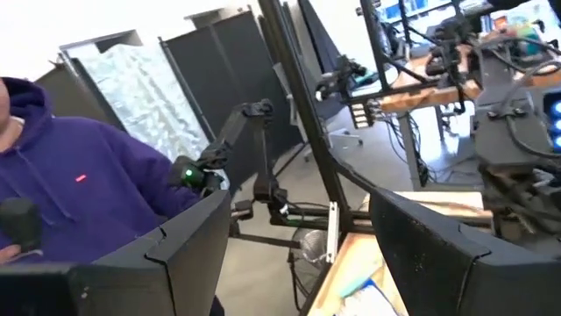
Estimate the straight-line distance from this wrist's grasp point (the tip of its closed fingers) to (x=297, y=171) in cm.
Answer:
324.0

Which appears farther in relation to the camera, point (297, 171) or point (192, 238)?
point (297, 171)

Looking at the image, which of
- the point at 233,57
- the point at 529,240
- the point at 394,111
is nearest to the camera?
the point at 529,240

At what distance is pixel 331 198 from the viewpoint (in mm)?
761

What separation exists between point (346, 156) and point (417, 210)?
304.1 centimetres

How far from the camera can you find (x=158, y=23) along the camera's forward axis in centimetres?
388.7

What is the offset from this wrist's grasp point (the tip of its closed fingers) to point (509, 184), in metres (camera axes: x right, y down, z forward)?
(0.260, 0.016, 0.220)

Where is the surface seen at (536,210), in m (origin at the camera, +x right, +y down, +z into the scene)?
(0.282, 0.060, 0.307)

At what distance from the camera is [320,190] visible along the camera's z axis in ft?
9.022

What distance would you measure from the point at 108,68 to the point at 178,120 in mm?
720

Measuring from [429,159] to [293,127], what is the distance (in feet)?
5.995

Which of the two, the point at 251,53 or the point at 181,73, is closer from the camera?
the point at 181,73

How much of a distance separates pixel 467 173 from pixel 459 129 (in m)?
0.715

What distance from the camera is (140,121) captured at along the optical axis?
7.428 ft

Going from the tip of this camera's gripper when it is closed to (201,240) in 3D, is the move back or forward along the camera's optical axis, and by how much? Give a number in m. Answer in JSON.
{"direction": "back", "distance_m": 0.034}

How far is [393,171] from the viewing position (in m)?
2.454

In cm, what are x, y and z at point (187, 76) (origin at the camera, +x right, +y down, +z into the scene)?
(-93.6, -80.7, 291.3)

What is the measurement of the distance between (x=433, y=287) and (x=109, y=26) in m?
4.338

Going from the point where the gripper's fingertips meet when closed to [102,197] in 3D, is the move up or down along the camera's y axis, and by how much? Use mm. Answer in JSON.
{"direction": "down", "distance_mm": 68}

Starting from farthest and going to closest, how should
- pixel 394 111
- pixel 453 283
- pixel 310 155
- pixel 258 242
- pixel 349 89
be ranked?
pixel 310 155 > pixel 258 242 > pixel 349 89 > pixel 394 111 > pixel 453 283

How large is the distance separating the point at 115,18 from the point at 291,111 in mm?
2503

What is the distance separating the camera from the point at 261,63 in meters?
3.456

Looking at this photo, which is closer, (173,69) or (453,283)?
(453,283)

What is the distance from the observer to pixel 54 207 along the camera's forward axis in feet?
1.723

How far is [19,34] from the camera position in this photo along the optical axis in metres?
2.926

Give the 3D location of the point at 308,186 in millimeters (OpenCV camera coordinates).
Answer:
(302, 314, 2908)

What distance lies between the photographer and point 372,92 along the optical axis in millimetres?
1826
